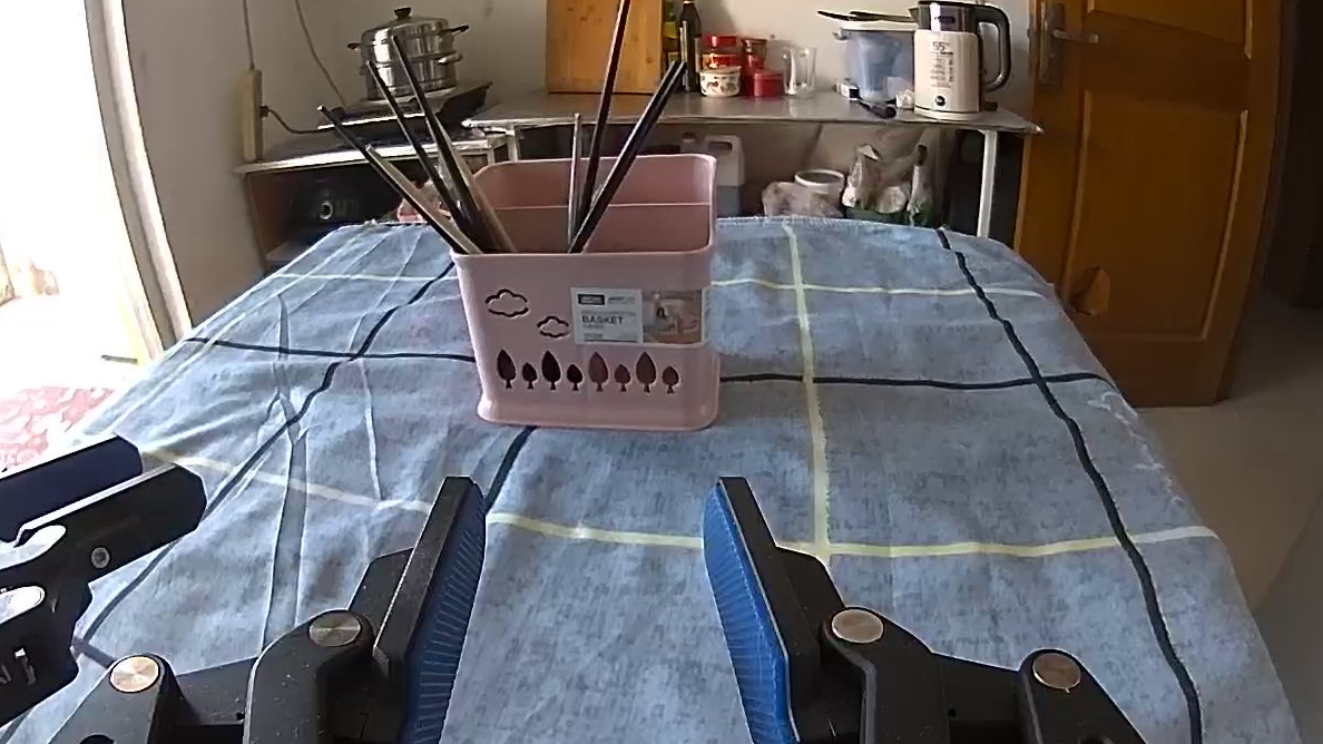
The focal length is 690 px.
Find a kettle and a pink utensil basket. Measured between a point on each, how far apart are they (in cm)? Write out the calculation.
Kettle: pixel (949, 27), depth: about 110.5 cm
Pink utensil basket: pixel (603, 334), depth: about 38.4 cm
Difference in the image plane: about 90.4 cm
Depth difference = 110.5 - 38.4 = 72.1 cm
Total distance = sqrt(difference in the image plane^2 + depth difference^2) = sqrt(90.4^2 + 72.1^2) = 115.6 cm
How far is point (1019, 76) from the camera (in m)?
1.22
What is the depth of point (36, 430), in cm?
170.1
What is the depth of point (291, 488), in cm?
36.5
